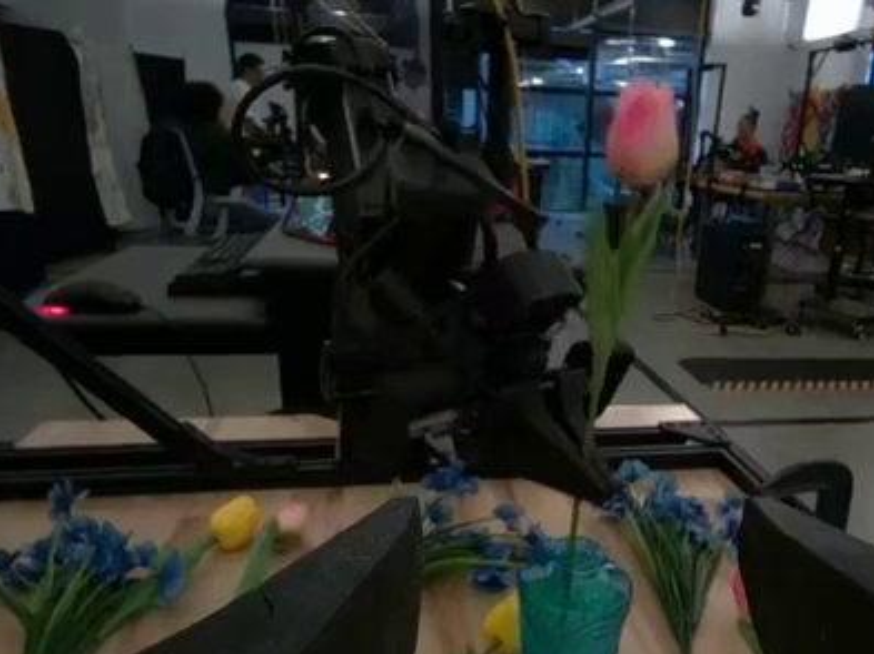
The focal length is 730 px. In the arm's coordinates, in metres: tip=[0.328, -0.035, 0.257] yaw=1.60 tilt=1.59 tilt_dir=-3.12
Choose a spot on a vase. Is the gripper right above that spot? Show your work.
Vase: at (574, 610)
Where the gripper would land: below the image
Error right in the image ≈ 0.026 m
Error up in the image ≈ 0.250 m
Image right, in the arm's axes = (cos(yaw), sin(yaw)) = (cos(1.60), sin(1.60)) = (-0.029, 1.000)
Image up, in the arm's axes = (-sin(yaw), cos(yaw)) = (-1.000, -0.029)
Move = error right · image right + error up · image up = 0.026 · (-0.029, 1.000) + 0.250 · (-1.000, -0.029) = (-0.251, 0.019) m
Goal = tip + move = (0.328, -0.035) + (-0.251, 0.019) = (0.077, -0.016) m
Length of the move = √((-0.251)² + 0.019²) = 0.252 m
Lined up (within 0.02 m)? 0.252 ≥ 0.02, so no
